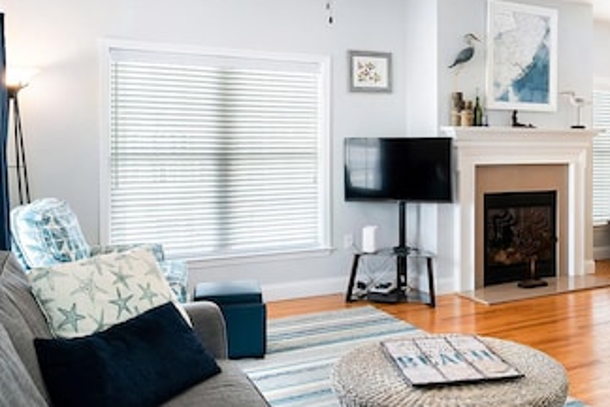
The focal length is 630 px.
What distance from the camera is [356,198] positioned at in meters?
5.11

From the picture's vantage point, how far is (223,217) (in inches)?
199

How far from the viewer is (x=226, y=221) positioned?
5.06 m

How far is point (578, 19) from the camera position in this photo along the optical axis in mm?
5383

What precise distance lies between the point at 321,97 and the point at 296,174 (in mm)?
658

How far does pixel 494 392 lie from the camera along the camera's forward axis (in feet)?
6.72

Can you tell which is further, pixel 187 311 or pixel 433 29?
pixel 433 29

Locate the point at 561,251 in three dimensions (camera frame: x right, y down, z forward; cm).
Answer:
(236, 45, 555)

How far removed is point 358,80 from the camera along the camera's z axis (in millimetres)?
5163

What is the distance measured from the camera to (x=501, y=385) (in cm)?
210

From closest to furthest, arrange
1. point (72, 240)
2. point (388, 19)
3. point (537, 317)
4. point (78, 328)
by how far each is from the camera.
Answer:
1. point (78, 328)
2. point (72, 240)
3. point (537, 317)
4. point (388, 19)

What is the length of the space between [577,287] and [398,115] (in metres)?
2.12

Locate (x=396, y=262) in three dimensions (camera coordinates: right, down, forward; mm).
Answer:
(786, 495, 5333)

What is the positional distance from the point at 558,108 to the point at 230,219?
303 centimetres

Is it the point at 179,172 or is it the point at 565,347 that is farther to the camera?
the point at 179,172

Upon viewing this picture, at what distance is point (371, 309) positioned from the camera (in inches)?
187

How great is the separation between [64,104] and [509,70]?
3418mm

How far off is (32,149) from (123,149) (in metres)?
0.56

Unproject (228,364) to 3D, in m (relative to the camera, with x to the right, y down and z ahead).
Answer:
(-0.26, 0.57, 2.42)

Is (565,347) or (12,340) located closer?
(12,340)

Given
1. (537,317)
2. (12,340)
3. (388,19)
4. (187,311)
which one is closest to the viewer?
(12,340)

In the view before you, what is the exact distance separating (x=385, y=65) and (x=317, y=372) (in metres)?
2.74

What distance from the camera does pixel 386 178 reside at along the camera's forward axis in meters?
4.98
